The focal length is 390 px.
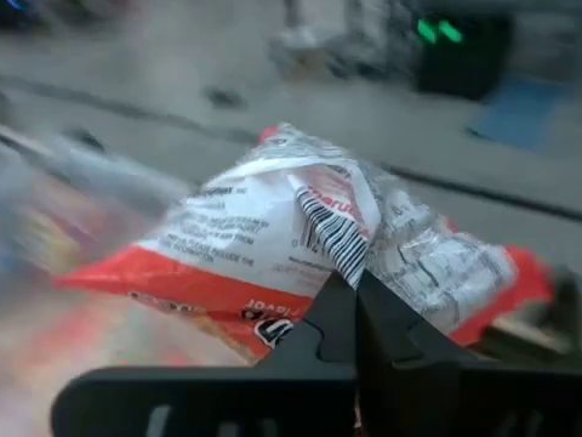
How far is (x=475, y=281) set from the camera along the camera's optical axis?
12.0cm

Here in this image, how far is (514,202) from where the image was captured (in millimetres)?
1455

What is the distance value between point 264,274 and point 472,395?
0.257 feet

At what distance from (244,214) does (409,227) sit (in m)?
0.052

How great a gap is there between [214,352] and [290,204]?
238 millimetres

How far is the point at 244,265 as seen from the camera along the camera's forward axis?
0.113 metres

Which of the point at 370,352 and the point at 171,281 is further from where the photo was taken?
the point at 171,281

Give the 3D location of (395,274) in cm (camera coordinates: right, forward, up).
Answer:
(3.1, 11.6, -1.7)

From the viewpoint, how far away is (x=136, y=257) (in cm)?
12.0

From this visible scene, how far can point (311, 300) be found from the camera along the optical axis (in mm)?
112

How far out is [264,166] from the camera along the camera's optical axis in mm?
128

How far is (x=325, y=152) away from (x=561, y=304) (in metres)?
0.262

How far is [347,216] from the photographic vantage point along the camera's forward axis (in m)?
0.110

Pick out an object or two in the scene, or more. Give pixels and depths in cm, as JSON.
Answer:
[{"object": "barcode", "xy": [332, 243], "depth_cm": 10.4}]

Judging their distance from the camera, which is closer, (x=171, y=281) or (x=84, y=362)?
(x=171, y=281)

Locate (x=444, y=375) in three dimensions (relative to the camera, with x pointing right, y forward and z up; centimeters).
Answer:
(1.8, 4.6, -1.9)

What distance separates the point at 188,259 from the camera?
11.6cm

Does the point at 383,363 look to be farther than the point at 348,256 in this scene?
No
